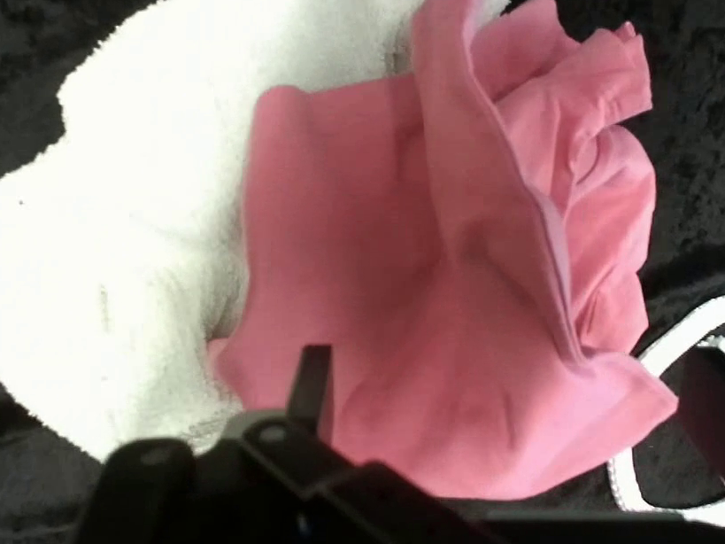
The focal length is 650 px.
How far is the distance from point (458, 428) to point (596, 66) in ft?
0.485

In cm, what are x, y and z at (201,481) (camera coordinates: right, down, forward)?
(-2.7, 3.5, 11.0)

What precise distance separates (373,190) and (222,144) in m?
0.061

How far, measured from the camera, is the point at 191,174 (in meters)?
0.250

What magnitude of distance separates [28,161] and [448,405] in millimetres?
181

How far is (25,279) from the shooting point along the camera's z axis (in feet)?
0.806

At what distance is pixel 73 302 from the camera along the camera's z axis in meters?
0.247

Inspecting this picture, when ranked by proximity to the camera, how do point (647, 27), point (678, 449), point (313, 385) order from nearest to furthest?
point (313, 385) → point (647, 27) → point (678, 449)

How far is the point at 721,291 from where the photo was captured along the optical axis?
1.175 feet

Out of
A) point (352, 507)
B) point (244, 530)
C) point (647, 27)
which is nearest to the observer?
point (352, 507)

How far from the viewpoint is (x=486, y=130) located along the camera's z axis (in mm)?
206

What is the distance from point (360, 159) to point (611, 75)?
0.102 meters

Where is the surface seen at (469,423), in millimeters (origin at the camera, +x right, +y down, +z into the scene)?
(35, 49, 209)

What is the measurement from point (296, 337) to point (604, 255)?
139 mm

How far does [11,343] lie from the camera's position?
0.253 metres

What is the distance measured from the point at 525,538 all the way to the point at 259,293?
155 millimetres

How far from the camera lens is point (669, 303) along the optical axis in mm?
350

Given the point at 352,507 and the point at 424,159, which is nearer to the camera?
the point at 352,507

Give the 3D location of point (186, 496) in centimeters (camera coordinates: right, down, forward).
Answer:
(-2.8, 3.6, 10.4)

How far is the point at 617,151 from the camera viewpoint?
0.268 m

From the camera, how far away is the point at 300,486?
0.097m

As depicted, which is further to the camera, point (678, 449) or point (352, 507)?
point (678, 449)

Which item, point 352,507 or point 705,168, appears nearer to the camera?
point 352,507
